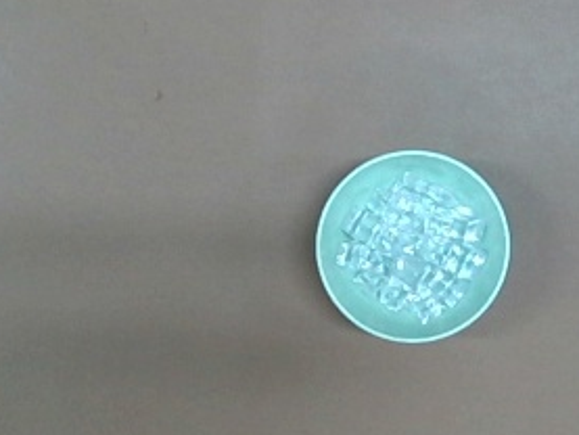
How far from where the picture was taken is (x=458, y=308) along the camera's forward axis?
0.582m

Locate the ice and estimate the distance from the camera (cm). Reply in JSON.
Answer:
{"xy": [417, 239], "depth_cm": 59.1}

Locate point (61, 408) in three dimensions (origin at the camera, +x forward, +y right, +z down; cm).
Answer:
(66.0, -17.5, 15.0)

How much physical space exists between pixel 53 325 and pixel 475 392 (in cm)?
33.1

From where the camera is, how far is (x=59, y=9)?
63.0 centimetres

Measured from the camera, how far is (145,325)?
0.645 m

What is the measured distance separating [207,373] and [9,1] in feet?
1.035

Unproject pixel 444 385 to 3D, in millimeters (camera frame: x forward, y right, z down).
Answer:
(620, 121, 131)

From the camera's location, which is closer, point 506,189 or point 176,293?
point 506,189

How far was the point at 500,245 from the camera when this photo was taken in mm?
571

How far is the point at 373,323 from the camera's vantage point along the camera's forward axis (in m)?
0.586

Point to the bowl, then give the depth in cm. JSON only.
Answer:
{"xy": [341, 266], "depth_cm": 59.3}

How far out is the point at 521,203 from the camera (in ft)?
1.967

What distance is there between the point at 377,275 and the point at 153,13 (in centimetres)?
25.5

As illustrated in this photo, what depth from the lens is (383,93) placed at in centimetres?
60.5

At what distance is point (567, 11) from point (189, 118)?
11.60 inches

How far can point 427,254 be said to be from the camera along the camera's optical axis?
591 mm

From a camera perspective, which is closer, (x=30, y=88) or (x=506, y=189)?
(x=506, y=189)
